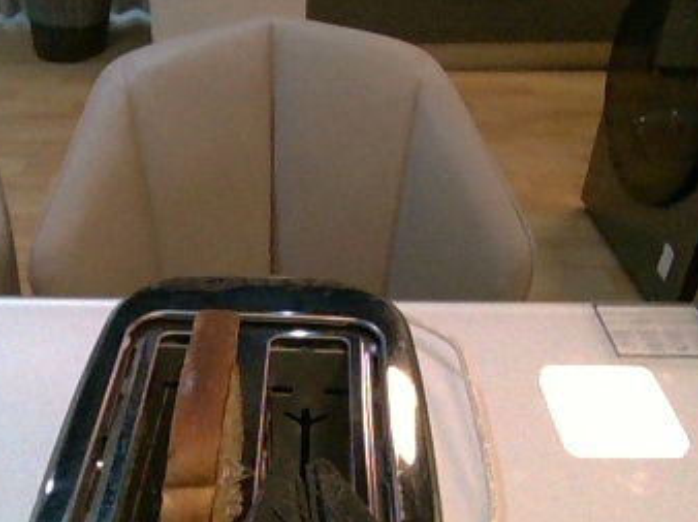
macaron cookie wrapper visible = N
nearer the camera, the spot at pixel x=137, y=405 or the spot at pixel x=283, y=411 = the spot at pixel x=137, y=405
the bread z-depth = 299 mm
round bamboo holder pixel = no round bamboo holder visible
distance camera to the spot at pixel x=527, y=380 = 676 mm
